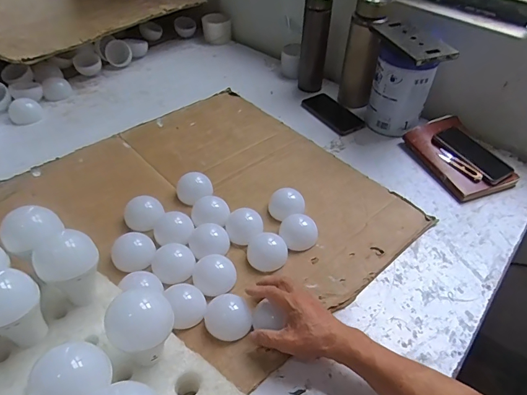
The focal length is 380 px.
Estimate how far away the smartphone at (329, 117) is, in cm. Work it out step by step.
Opposite edges: (309, 97), (356, 131)
True size across the view ≈ 14.1 cm
Size in the image = √((356 − 309)² + (131 − 97)²) = 58 px
Distance from the camera = focal length × true size / size in the image = 380 × 14.1 / 58 = 92.4 cm
